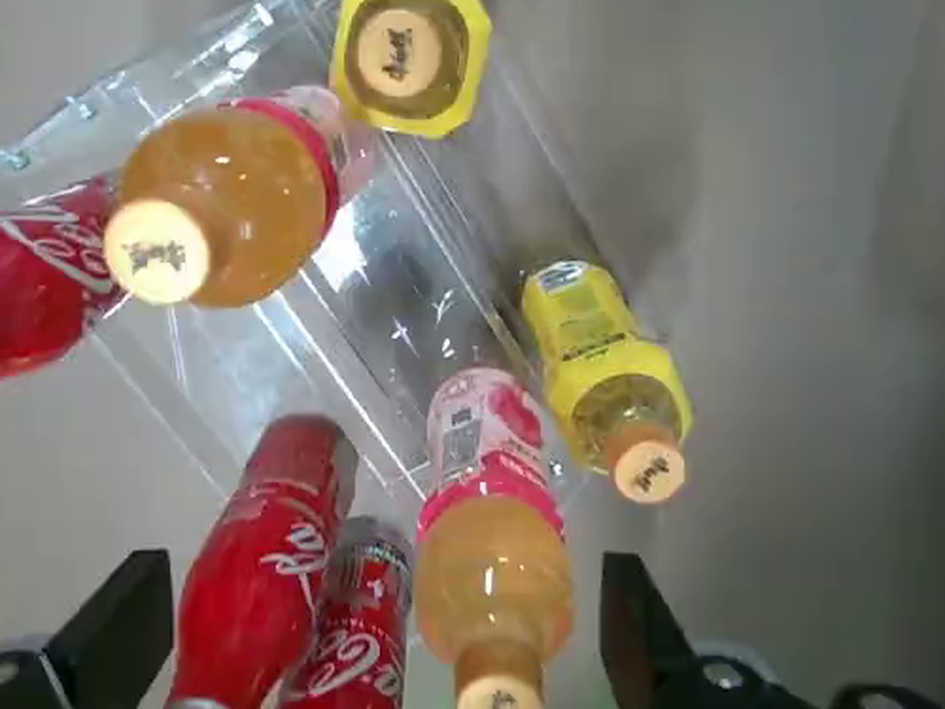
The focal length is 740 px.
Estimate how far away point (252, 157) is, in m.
0.224
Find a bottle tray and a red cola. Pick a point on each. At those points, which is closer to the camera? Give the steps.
Bottle tray: pixel (390, 276), depth ≈ 49.9 cm
Red cola: pixel (273, 551), depth ≈ 26.9 cm
Comparison: 26.9 < 49.9
Closer: red cola
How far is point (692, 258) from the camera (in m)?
0.488
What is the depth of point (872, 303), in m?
0.494
